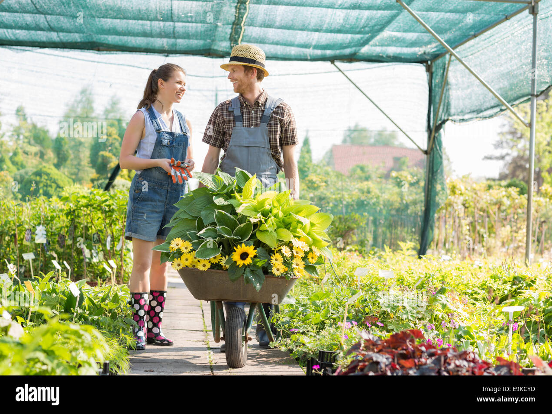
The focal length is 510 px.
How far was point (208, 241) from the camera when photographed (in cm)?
229

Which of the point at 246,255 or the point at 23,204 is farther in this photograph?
the point at 23,204

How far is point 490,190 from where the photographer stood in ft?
28.7

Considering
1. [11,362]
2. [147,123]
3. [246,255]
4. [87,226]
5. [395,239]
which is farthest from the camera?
[395,239]

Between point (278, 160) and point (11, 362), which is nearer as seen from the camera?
point (11, 362)

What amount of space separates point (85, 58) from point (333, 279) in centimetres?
397

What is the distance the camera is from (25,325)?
241 cm

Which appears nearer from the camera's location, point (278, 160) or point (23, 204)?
point (278, 160)

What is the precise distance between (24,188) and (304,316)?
4089 mm

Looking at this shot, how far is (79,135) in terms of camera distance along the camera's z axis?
19.3ft

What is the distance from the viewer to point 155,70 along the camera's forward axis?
9.63ft

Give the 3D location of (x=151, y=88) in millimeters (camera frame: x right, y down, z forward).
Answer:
(-723, -686, 2939)

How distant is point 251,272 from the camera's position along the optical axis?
2.27 metres

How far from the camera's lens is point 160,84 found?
2903mm

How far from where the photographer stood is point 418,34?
17.7ft

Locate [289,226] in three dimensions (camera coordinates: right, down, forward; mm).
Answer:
(63, 90, 2361)

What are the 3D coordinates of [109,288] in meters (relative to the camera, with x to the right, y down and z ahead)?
(-0.99, 0.49, 3.02)

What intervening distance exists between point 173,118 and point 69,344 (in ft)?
4.98

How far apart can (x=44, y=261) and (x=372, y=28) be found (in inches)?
152

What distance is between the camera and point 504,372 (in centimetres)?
146

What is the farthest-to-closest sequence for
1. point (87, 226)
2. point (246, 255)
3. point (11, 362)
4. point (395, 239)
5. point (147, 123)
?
point (395, 239) → point (87, 226) → point (147, 123) → point (246, 255) → point (11, 362)

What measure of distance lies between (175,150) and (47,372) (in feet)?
6.01

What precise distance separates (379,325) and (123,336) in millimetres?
1310
